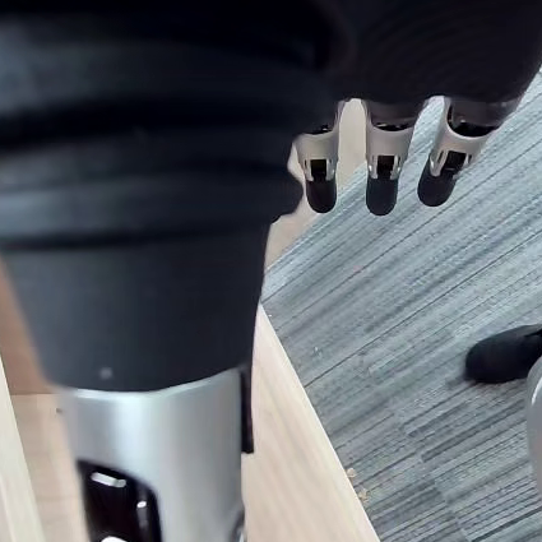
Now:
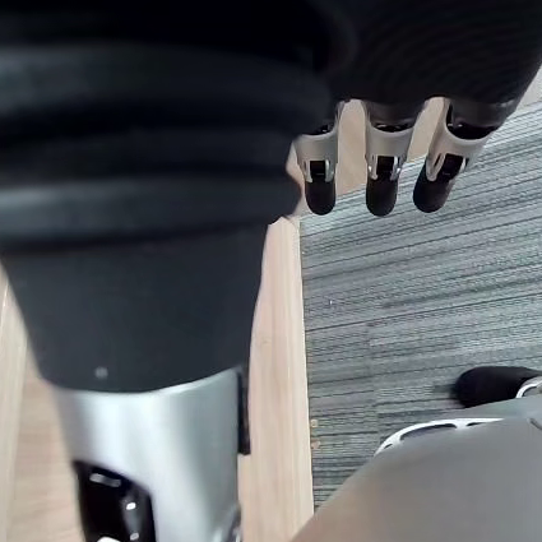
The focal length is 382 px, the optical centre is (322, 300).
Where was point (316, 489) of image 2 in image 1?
[383, 538]
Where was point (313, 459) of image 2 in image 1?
[366, 510]
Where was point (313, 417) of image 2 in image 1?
[348, 467]
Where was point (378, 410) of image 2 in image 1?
[406, 430]
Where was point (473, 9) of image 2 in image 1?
on the gripper
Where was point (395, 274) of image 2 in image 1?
[365, 297]
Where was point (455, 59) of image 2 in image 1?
on the gripper
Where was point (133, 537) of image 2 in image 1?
moved
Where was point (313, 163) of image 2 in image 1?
on the gripper
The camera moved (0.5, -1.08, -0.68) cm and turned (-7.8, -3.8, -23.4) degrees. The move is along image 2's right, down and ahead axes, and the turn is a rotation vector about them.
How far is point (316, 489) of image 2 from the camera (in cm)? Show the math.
In image 1: (383, 538)
Lens distortion: small
Corrected for the turn = (383, 538) rotated by (7.8, 3.8, 23.4) degrees = (320, 482)
Shift in y = 482 - 489 = -7 px, too small to triangulate
Depth by eye ≈ 63.7 cm
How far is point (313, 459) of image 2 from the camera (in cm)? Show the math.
In image 1: (366, 510)
Lens distortion: small
Corrected for the turn = (366, 510) rotated by (7.8, 3.8, 23.4) degrees = (316, 453)
Shift in y = 453 - 459 = -6 px, too small to triangulate
Depth by eye ≈ 65.1 cm
